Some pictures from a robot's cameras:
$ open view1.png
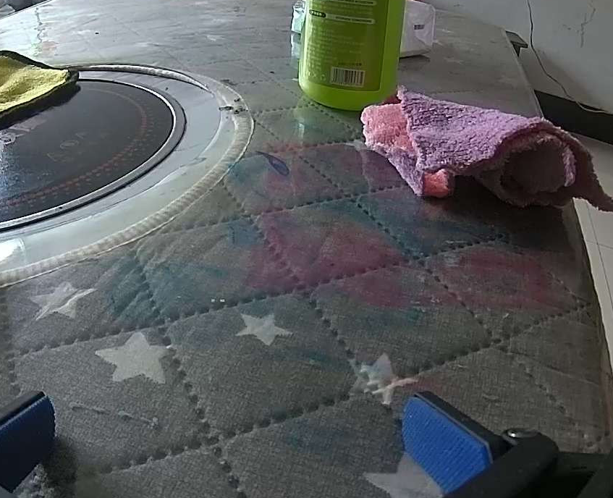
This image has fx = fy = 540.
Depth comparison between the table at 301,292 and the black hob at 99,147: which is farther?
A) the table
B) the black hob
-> B
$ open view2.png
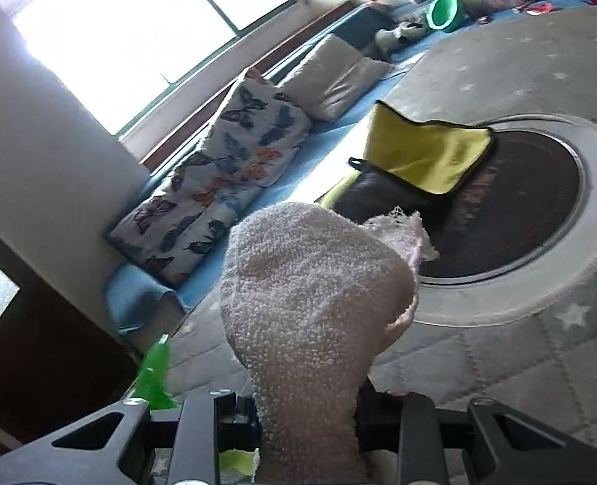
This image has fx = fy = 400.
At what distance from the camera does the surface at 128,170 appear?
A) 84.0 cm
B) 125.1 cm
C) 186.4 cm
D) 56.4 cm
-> C
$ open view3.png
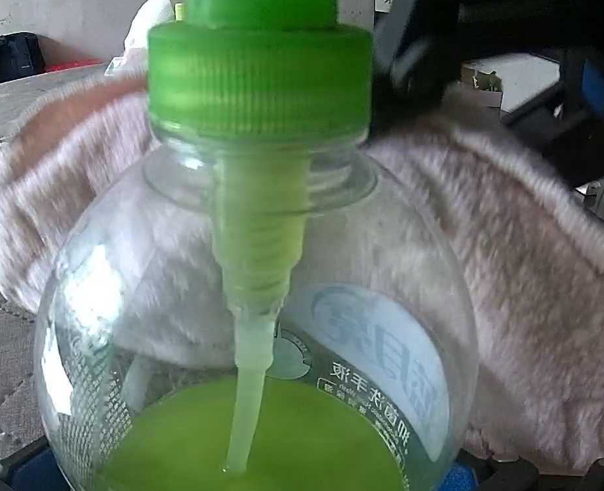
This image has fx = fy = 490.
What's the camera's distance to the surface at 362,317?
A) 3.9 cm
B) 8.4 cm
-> B
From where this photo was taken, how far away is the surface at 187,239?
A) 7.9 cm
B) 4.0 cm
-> A
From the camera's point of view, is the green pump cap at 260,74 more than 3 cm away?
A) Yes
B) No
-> A
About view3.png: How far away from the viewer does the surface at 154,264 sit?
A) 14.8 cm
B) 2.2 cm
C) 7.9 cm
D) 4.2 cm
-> C
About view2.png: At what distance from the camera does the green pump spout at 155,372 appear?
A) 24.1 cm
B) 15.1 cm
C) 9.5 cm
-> B
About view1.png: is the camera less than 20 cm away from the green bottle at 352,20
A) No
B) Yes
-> A
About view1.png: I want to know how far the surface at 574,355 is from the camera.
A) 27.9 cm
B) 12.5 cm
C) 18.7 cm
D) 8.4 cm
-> C
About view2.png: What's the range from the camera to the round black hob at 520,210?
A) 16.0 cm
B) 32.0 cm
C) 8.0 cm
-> B
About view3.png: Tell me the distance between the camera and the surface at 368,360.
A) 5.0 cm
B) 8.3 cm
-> B
